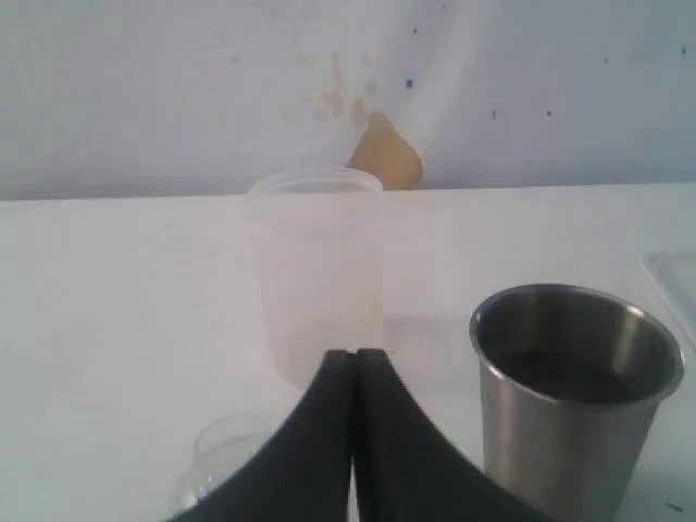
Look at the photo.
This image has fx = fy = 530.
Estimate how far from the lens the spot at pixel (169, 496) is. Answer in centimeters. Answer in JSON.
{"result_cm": 31.6}
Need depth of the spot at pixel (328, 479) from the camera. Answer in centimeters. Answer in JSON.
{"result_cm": 6.9}
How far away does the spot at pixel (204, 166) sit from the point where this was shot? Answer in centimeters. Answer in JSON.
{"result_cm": 70.5}
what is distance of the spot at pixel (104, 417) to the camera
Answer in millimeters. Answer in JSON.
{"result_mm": 374}
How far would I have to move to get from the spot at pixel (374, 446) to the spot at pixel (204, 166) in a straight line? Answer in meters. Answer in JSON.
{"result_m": 0.666}
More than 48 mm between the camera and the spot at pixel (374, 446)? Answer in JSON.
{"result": true}
